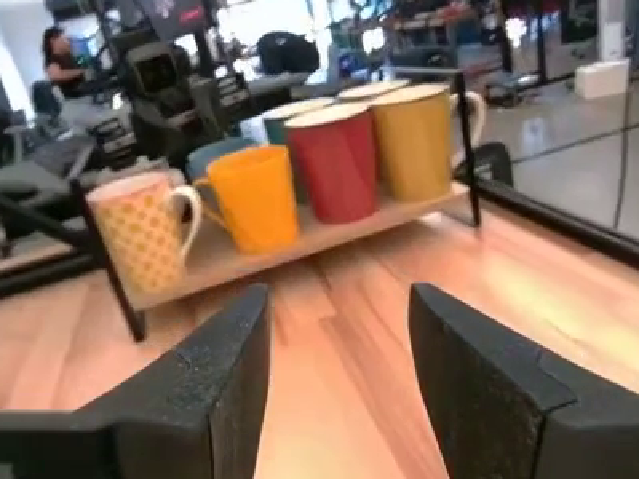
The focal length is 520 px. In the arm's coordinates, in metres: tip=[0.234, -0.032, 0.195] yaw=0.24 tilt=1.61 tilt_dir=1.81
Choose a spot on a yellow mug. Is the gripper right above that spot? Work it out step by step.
Yellow mug: at (248, 179)
Where the gripper would land: below the picture
Error right in the picture ≈ -0.077 m
Error up in the picture ≈ 0.408 m
Picture right, in the arm's axes = (cos(yaw), sin(yaw)) = (cos(0.24), sin(0.24)) = (0.971, 0.238)
Picture up, in the arm's axes = (-sin(yaw), cos(yaw)) = (-0.238, 0.971)
Move = error right × picture right + error up × picture up = -0.077 × (0.971, 0.238) + 0.408 × (-0.238, 0.971) = (-0.172, 0.378) m
New position = tip + move = (0.234, -0.032) + (-0.172, 0.378) = (0.062, 0.346) m
Distance to move = √((-0.172)² + 0.378²) = 0.415 m
Lined up (within 0.02 m)? 0.415 ≥ 0.02, so no
